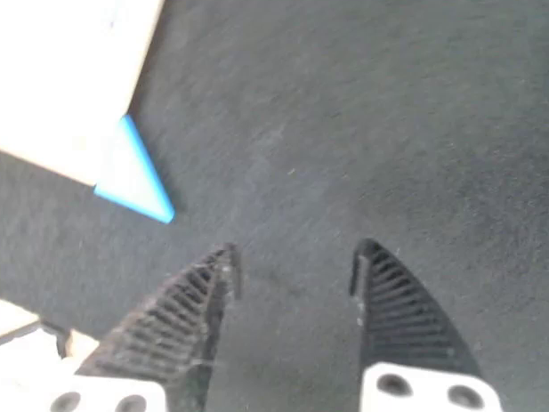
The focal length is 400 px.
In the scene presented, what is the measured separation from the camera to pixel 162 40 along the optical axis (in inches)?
6.07

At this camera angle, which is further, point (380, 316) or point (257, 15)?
point (257, 15)

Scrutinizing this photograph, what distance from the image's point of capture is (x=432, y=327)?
0.093 meters

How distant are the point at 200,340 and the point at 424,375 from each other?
0.048m

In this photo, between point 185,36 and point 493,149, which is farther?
point 493,149

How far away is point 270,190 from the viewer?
0.183 meters

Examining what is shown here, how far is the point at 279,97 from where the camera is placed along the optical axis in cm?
16.6

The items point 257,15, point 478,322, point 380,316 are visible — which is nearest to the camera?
point 380,316

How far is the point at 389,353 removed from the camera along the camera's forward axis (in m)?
0.086

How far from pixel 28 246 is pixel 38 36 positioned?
0.095 meters

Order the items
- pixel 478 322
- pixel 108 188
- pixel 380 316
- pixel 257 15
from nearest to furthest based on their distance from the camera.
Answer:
pixel 380 316 < pixel 257 15 < pixel 108 188 < pixel 478 322

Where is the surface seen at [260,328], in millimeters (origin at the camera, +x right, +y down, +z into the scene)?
(-8, 65, 216)

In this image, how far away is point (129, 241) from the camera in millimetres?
190

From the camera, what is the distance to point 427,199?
7.46 inches

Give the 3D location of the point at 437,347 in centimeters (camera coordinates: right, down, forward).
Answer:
(3.5, 3.0, 8.8)

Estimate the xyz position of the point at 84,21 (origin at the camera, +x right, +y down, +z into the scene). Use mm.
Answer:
(-70, -68, 147)

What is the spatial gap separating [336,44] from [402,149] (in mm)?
54

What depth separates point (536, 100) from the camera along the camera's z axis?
0.173m

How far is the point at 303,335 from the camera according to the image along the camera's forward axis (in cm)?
22.0

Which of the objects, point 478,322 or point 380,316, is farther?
point 478,322

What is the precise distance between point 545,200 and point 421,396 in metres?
0.160

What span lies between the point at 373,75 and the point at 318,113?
2.6 centimetres

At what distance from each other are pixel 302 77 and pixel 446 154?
0.239 ft
